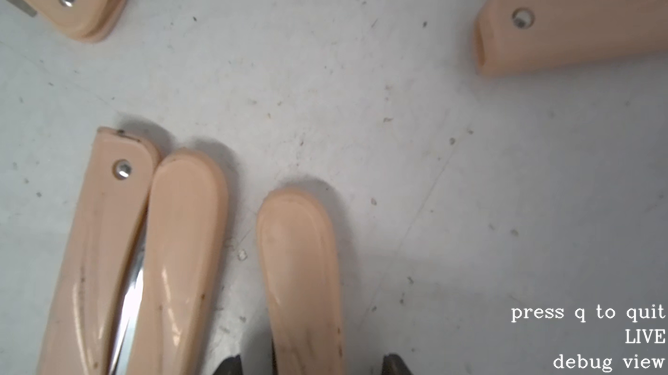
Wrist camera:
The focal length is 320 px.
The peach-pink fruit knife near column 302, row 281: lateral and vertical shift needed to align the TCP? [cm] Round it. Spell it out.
Zero centimetres to the left; three centimetres up.

